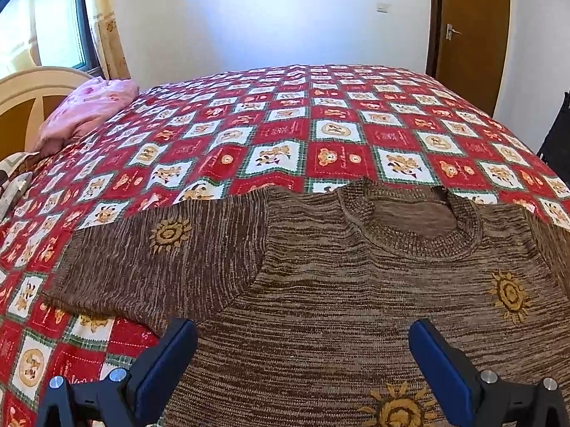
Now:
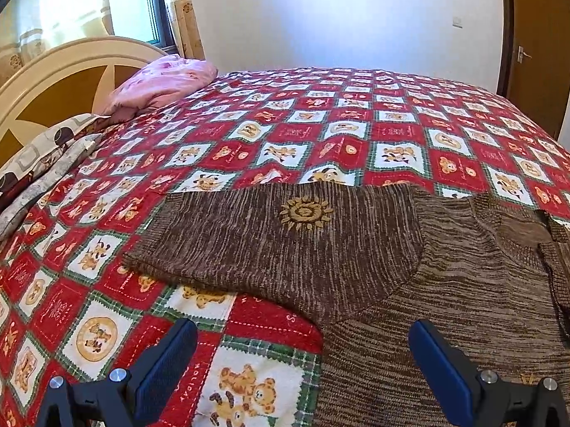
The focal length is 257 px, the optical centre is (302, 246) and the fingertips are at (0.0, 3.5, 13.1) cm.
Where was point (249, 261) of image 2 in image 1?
[123, 287]
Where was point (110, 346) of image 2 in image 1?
[40, 371]
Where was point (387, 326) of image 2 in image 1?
[218, 338]
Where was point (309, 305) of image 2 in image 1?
[156, 323]
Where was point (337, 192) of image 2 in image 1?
[197, 209]
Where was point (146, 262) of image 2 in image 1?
[56, 297]
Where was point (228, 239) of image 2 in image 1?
[110, 269]
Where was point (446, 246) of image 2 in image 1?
[298, 247]
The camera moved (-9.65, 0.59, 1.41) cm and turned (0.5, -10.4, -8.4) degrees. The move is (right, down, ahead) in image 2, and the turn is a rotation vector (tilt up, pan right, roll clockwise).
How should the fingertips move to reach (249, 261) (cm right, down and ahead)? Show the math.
Match in image 1: (123, 287)
Lens distortion: too large to triangulate
Estimated depth ≈ 22.5 cm
Right of the camera = (x - centre x) · depth / focal length = (249 - 302) · 22.5 / 257 = -4.6 cm
Down from the camera = (y - centre y) · depth / focal length = (261 - 246) · 22.5 / 257 = 1.3 cm
Offset = (right, down, depth) - fingertips = (-4.6, 1.3, 22.5) - (0.0, 3.5, 13.1) = (-4.6, -2.2, 9.4) cm
Would closing now pinch that exact spot? no
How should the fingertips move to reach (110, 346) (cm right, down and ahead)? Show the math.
Match in image 1: (40, 371)
Lens distortion: too large to triangulate
Estimated depth ≈ 16.8 cm
Right of the camera ≈ -17.1 cm
Down from the camera ≈ 8.8 cm
Offset = (right, down, depth) - fingertips = (-17.1, 8.8, 16.8) - (0.0, 3.5, 13.1) = (-17.1, 5.3, 3.7) cm
Would closing now pinch that exact spot? no
